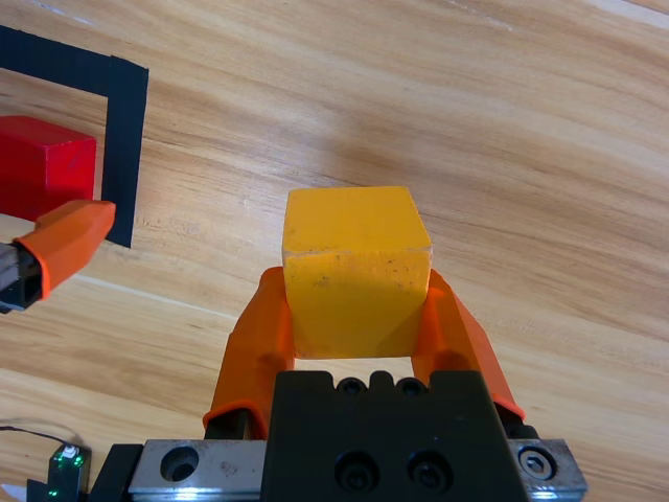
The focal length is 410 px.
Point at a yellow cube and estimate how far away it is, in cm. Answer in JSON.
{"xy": [356, 243], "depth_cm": 11.0}
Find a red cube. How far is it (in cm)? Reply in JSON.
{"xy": [47, 159], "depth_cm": 18.8}
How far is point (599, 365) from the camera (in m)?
0.263
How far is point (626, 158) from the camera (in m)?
0.213
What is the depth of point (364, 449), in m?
0.067
